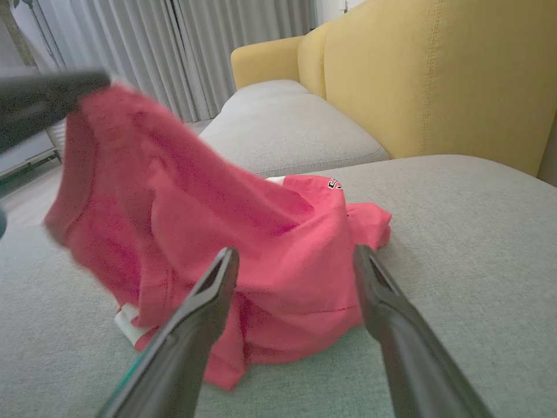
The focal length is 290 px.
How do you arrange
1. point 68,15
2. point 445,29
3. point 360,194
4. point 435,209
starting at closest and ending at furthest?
1. point 435,209
2. point 360,194
3. point 445,29
4. point 68,15

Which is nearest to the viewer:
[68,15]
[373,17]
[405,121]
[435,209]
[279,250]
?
[279,250]

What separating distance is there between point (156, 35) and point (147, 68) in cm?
36.7

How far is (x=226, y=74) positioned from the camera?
3.509 metres

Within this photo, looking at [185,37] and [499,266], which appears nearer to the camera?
[499,266]

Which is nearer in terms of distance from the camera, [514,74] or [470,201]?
[470,201]

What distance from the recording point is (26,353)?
8.56 inches

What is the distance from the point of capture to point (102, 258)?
164 mm

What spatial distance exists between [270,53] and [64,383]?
2833 millimetres

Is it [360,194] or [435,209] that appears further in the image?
[360,194]

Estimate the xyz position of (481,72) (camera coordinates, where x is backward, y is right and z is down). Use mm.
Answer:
(-509, 366, -247)

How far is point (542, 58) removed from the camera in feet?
1.615

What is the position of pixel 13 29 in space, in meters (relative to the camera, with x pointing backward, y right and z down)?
(-2.627, -2.368, -1.600)

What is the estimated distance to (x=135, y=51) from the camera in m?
3.383

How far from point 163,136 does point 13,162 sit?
292.8cm

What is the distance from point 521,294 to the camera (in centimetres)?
19.0

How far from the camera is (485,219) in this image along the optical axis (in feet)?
0.903

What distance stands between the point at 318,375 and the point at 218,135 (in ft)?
2.691

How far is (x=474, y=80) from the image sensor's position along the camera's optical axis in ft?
1.691

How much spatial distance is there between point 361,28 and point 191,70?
310.4cm

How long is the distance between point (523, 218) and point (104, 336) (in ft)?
1.291

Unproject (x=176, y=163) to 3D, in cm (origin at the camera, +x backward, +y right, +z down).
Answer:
(-16.8, -5.8, -2.6)

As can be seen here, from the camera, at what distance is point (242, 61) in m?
2.650
